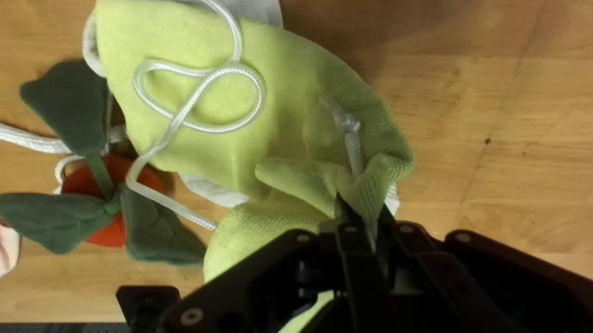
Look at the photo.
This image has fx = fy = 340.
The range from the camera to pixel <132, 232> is 10in.
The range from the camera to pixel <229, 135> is 10in.
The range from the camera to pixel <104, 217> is 10in.
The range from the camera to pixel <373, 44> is 11in.
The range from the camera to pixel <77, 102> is 10in.
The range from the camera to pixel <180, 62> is 9in.
